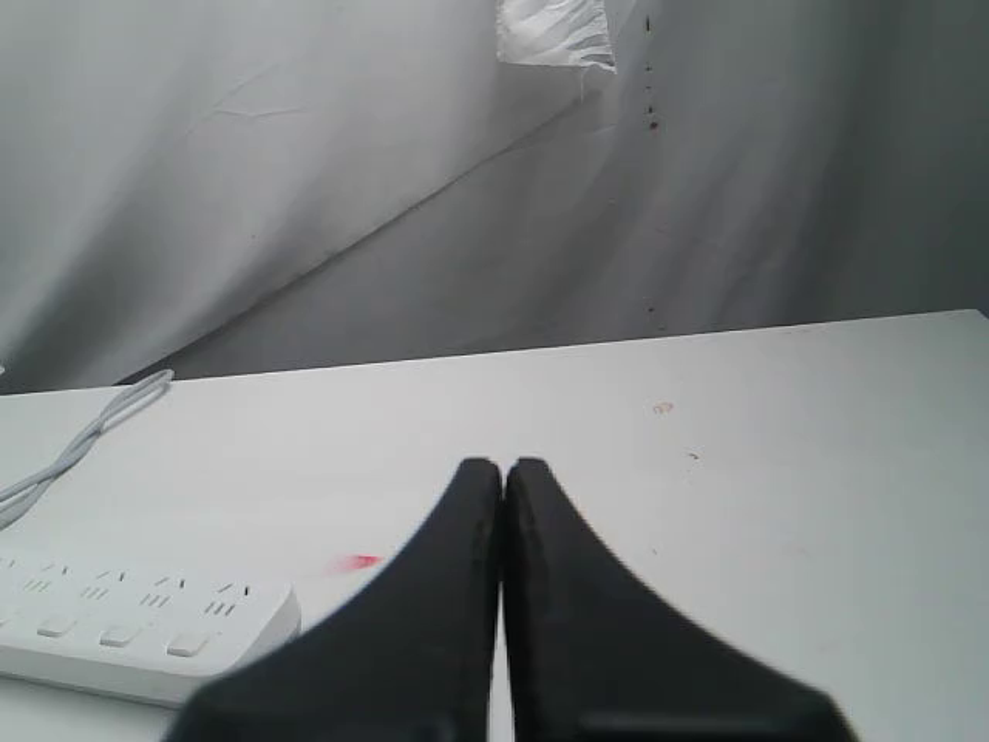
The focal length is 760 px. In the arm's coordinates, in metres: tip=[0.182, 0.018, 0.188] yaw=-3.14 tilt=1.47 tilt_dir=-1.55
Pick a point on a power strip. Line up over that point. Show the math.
Power strip: at (132, 623)
Where the gripper would land: below the image
Error right in the image ≈ -0.216 m
Error up in the image ≈ 0.196 m
Image right, in the arm's axes = (cos(yaw), sin(yaw)) = (cos(-3.14), sin(-3.14)) = (-1.000, -0.002)
Image up, in the arm's axes = (-sin(yaw), cos(yaw)) = (0.002, -1.000)
Move = error right × image right + error up × image up = -0.216 × (-1.000, -0.002) + 0.196 × (0.002, -1.000) = (0.216, -0.196) m
New position = tip + move = (0.182, 0.018) + (0.216, -0.196) = (0.398, -0.178) m
Distance to move = √(0.216² + (-0.196)²) = 0.292 m
Already lined up (within 0.02 m)? 0.292 ≥ 0.02, so no
